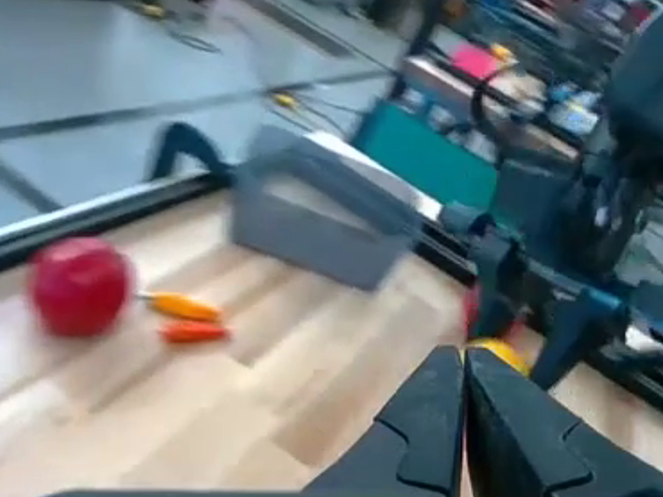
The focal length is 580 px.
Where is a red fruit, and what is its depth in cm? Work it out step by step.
Position in the image: (81, 273)
Edges: (79, 239), (79, 336)
Apparent size = 336 − 239 = 97 px
True size ≈ 6.9 cm
Distance from the camera = focal length × true size / apparent size = 580 × 6.9 / 97 = 41.3 cm
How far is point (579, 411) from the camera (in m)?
0.632
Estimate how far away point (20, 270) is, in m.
0.441
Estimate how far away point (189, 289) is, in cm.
51.0
